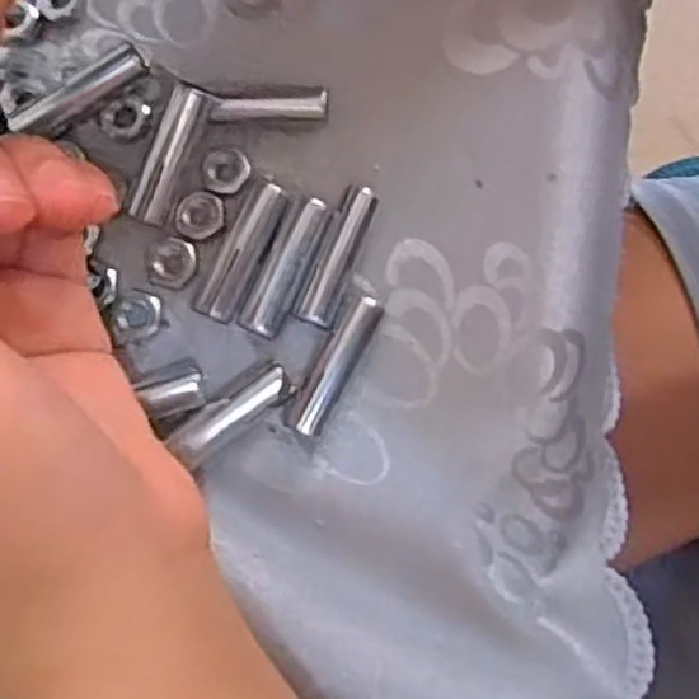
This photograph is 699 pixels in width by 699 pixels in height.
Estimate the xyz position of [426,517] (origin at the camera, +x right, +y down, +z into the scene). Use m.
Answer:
(0.020, 0.042, 0.240)

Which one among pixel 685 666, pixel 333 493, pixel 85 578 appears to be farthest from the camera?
pixel 685 666

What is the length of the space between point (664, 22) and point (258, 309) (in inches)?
36.91

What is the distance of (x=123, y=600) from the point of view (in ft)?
0.553

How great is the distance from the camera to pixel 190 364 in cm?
24.7

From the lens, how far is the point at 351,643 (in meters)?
0.235

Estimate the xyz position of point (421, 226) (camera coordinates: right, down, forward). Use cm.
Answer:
(2.0, -3.5, 25.1)

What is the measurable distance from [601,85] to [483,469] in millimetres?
116

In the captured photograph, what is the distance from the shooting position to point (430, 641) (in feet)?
0.774

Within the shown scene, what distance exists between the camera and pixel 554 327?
9.80 inches

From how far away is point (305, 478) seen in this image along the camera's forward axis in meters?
0.243

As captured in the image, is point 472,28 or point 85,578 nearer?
point 85,578

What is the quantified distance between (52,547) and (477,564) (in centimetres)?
11.8

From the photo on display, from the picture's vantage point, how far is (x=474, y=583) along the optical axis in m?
0.238

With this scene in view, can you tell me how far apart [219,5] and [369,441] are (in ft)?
0.438

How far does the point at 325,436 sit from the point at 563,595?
0.074 m

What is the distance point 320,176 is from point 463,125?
0.044 meters

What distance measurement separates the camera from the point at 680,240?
36.4cm

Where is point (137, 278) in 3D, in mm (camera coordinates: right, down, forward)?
(-57, -20, 249)

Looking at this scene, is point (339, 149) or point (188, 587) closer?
point (188, 587)

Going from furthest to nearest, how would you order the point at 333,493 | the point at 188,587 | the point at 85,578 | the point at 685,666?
1. the point at 685,666
2. the point at 333,493
3. the point at 188,587
4. the point at 85,578

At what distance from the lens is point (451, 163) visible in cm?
25.3

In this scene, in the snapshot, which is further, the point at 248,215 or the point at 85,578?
the point at 248,215
